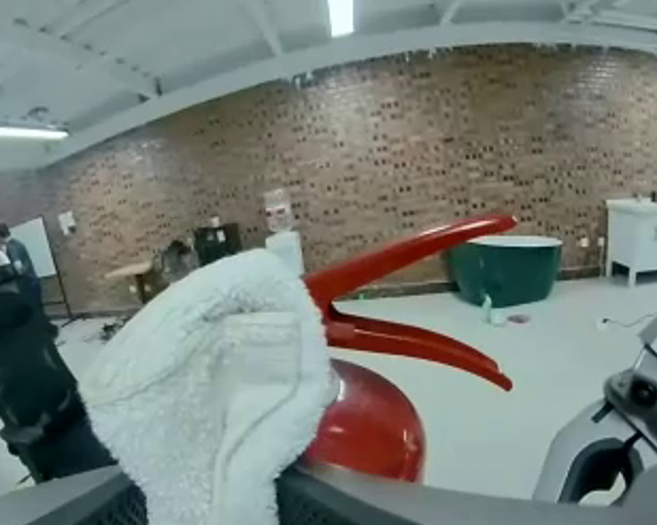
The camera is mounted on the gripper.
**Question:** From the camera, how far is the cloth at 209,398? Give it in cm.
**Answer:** Around 7.7 cm

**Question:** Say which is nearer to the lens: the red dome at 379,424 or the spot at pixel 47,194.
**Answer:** The red dome at 379,424

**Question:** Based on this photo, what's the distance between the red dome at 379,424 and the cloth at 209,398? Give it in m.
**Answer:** Around 0.084 m

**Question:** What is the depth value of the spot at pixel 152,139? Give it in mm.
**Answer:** Around 3195 mm

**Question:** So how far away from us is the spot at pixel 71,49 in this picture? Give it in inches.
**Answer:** Around 69.8 in

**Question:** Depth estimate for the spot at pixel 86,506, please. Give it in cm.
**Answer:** Around 4.9 cm

